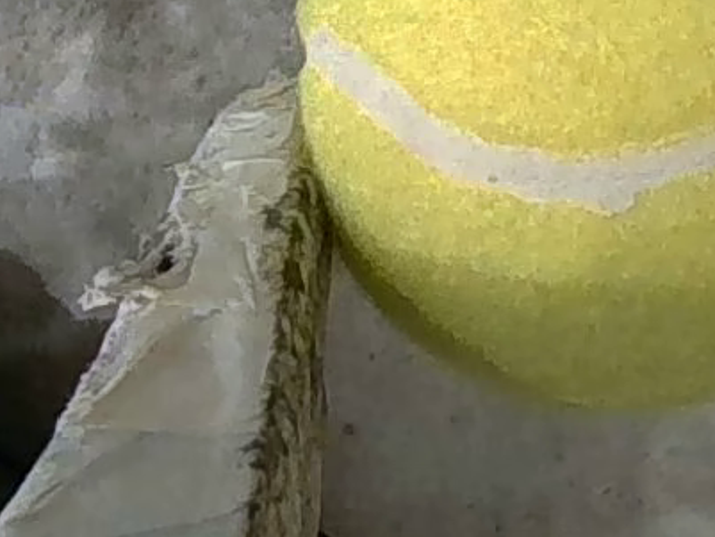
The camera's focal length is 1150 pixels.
Q1. What distance is there between pixel (24,288) and pixel (148,120), in centimetres? Digits only.
A1. 10.9

Q2. For this image, is pixel (24,31) less than 90 centimeters away from the camera? (yes/no)
A2. yes

Q3. Please estimate how far pixel (24,31) lies from pixel (455,498). Use centimetres. Digits only.
A3. 30.3

Q4. How far away does pixel (73,40) sit from the point where this was shot, in centimetres? Digits only.
A4. 54.7

Q5. Distance of pixel (455,498) from the lens, in centimetres? Digits only.
A5. 57.6

Q6. From where this photo was taken, how far away is pixel (148,120), in centimetres? Digits only.
A6. 55.1

